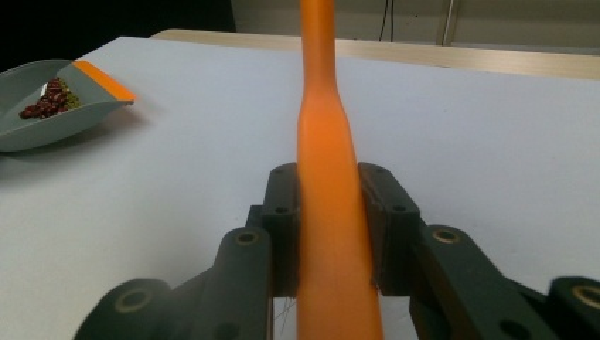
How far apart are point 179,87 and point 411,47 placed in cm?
31.0

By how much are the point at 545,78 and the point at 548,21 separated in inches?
44.72

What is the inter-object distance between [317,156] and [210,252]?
0.383 feet

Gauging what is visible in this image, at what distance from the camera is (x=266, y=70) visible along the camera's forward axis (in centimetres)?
37.9

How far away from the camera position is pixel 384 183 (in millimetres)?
92

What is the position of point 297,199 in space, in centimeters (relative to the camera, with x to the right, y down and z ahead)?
(0.0, 0.9, 9.2)

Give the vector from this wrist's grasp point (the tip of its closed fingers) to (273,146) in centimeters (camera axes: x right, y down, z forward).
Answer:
(-3.1, -2.6, 15.4)

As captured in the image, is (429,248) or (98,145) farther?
(98,145)

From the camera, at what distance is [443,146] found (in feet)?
0.787

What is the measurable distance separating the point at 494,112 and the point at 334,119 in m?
0.196

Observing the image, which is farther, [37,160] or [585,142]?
[37,160]

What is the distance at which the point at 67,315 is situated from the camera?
177mm

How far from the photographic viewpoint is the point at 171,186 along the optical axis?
247 millimetres

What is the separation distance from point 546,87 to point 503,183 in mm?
143

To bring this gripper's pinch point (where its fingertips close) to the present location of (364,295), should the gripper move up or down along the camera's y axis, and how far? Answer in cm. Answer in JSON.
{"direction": "down", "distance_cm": 2.5}

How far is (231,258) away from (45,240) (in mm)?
234

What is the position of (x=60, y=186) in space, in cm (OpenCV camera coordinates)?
(-20.9, 1.5, 26.6)

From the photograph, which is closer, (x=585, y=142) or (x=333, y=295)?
(x=333, y=295)

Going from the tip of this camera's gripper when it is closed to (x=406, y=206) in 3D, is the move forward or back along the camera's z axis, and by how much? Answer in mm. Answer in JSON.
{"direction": "back", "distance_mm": 35}

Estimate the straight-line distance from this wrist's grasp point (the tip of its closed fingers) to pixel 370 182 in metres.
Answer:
0.021

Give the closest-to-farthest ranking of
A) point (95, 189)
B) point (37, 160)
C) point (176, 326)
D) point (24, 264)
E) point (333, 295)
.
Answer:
1. point (176, 326)
2. point (333, 295)
3. point (24, 264)
4. point (95, 189)
5. point (37, 160)

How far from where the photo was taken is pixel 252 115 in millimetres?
308

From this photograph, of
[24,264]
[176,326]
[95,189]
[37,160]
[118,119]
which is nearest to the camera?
[176,326]

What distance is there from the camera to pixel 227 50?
44.2cm

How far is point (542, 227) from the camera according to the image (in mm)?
179

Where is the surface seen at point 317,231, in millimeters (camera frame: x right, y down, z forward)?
(5, 18, 89)

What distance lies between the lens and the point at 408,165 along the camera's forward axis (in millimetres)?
230
